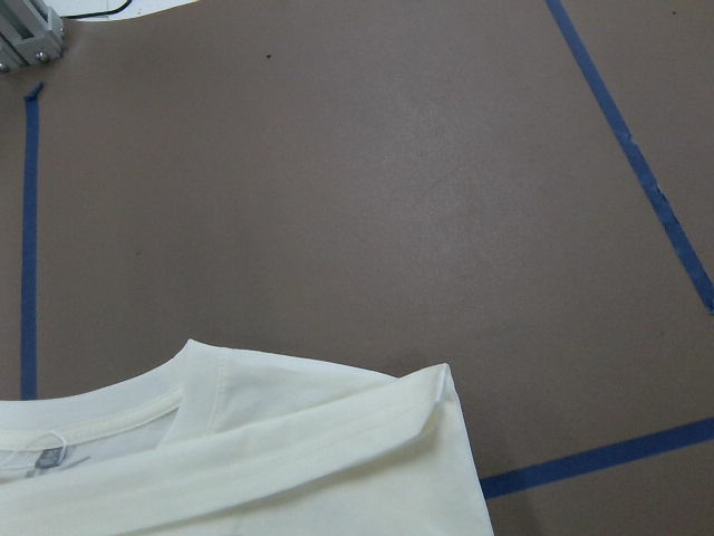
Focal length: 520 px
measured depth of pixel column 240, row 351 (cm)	30.4
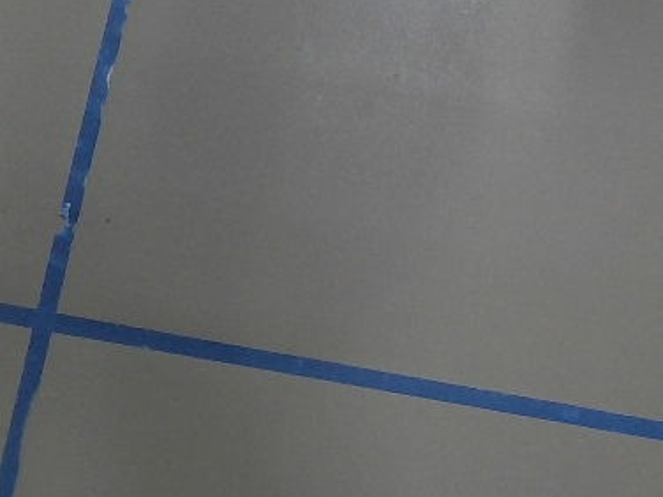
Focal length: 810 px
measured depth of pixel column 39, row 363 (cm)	43.0
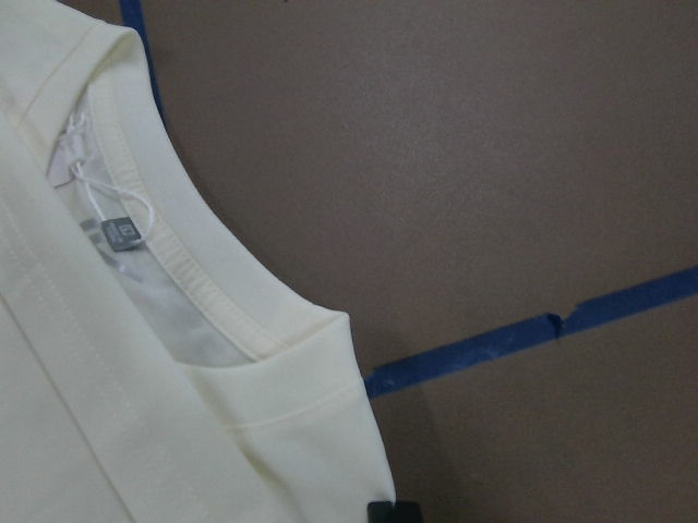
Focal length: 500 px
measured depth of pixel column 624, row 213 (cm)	20.4
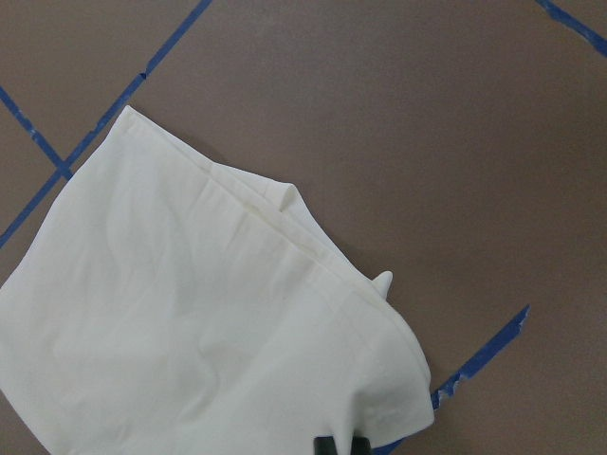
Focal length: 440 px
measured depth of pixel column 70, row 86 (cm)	45.9
